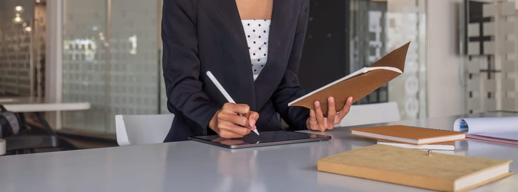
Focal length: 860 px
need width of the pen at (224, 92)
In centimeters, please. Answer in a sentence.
The real width of the pen at (224, 92) is roughly 0.9 cm.
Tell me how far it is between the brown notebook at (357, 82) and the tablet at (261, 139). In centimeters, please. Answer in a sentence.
The straight-line distance between the brown notebook at (357, 82) and the tablet at (261, 139) is 19.8 cm.
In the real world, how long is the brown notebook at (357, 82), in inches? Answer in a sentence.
Taking its longest dimension, the brown notebook at (357, 82) measures about 8.8 in.
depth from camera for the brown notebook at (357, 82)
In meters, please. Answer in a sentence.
The brown notebook at (357, 82) appears at a camera distance of 1.513 m.
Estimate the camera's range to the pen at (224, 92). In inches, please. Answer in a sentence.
Looking through the camera, the pen at (224, 92) is about 59.5 in away.
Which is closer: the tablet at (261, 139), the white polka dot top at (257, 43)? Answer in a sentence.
The nearer to the camera, of the tablet at (261, 139) and the white polka dot top at (257, 43), is the tablet.
